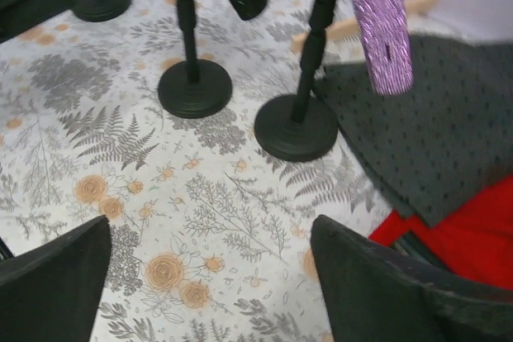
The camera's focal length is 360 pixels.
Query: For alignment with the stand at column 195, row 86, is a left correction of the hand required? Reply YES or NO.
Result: YES
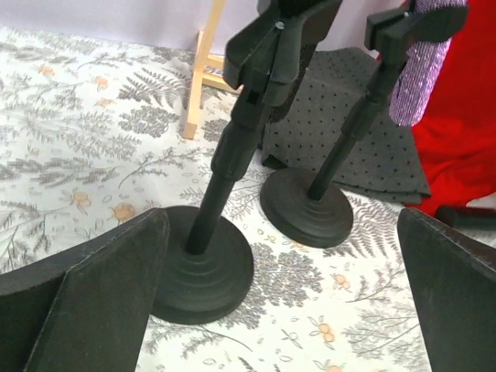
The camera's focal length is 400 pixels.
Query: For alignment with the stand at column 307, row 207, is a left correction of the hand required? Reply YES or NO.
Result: NO
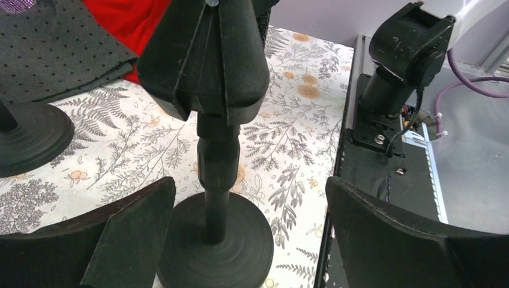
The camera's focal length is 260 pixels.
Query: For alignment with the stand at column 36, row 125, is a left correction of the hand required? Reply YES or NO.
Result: YES
